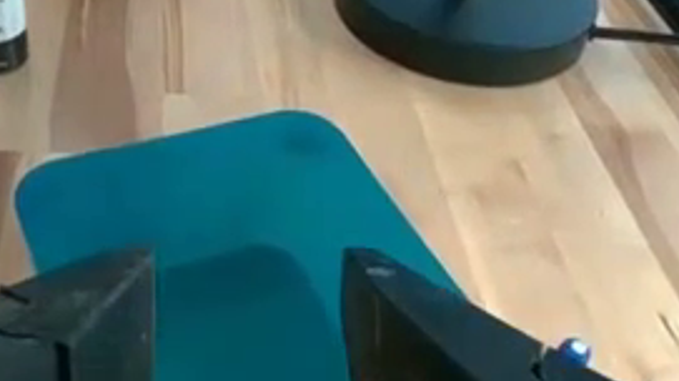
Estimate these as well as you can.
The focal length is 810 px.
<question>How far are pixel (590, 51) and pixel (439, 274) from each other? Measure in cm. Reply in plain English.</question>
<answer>Taking depth into account, pixel (590, 51) and pixel (439, 274) are 26.5 cm apart.</answer>
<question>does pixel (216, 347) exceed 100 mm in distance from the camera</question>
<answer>Yes.</answer>
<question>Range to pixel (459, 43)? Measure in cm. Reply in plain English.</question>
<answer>The distance from the camera to pixel (459, 43) is 45.3 cm.</answer>
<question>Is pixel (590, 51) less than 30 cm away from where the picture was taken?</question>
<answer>No.</answer>
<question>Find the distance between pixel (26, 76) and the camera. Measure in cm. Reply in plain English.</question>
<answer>From the lens, pixel (26, 76) is about 40.3 cm away.</answer>
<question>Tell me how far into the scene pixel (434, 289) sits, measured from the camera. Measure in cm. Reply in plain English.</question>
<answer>The camera sees pixel (434, 289) at a depth of 9.6 cm.</answer>
